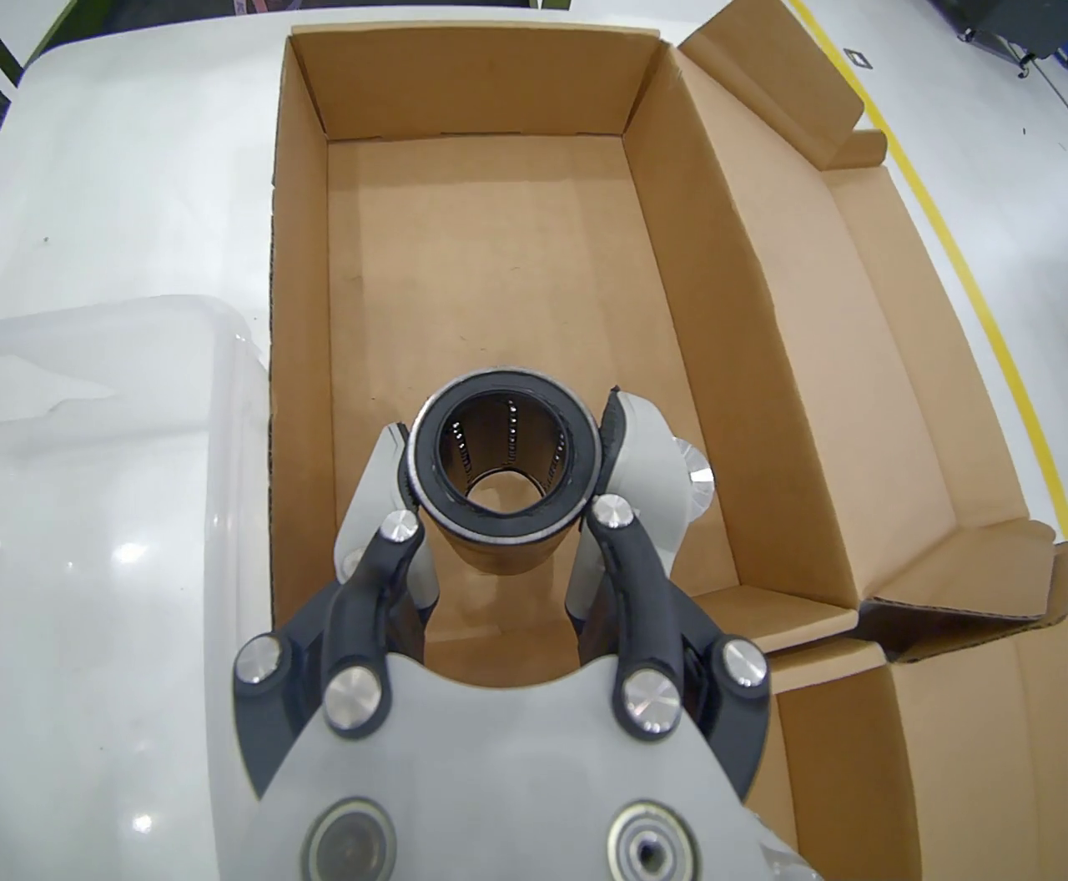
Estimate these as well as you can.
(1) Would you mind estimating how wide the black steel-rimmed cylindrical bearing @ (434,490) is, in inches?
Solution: Roughly 1.9 in
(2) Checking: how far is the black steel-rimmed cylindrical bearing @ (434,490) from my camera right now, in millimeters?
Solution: Roughly 101 mm
